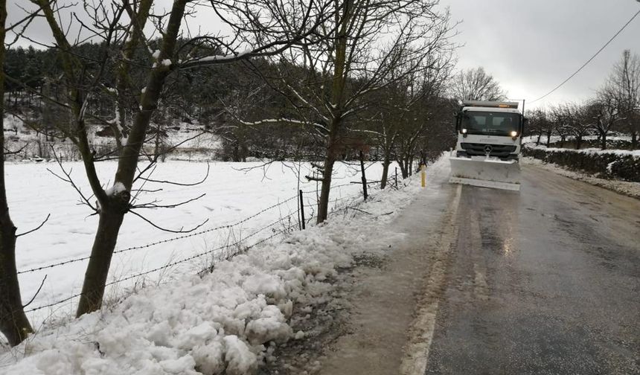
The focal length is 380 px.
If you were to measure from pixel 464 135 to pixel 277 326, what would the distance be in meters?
13.4

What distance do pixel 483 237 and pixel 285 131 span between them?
14.3ft

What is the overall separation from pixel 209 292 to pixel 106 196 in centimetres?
130

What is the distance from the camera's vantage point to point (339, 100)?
24.2ft

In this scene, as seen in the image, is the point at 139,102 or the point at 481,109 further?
the point at 481,109

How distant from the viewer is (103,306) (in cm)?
346

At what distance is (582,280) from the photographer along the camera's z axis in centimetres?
497

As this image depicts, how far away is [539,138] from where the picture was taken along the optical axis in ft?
207

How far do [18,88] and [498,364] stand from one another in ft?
15.2

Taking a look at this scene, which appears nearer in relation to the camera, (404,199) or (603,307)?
(603,307)

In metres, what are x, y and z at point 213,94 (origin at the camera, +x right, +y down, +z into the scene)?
(-1.25, -1.09, 4.52)

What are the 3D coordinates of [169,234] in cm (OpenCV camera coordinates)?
(-426, 131, 1087)

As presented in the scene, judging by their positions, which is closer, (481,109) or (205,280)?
(205,280)

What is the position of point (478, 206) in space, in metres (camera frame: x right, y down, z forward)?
(4.36, 0.52, 10.55)

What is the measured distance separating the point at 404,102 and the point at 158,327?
9.62 m

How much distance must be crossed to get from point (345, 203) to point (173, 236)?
17.8 feet

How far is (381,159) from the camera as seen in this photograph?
20.9 m

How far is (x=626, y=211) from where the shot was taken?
10.5m

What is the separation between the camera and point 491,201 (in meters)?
11.4

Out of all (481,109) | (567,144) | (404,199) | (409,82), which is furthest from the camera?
(567,144)

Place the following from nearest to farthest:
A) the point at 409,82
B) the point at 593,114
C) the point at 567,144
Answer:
1. the point at 409,82
2. the point at 593,114
3. the point at 567,144

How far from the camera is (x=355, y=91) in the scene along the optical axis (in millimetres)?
7582

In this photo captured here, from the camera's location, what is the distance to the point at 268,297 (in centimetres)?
401
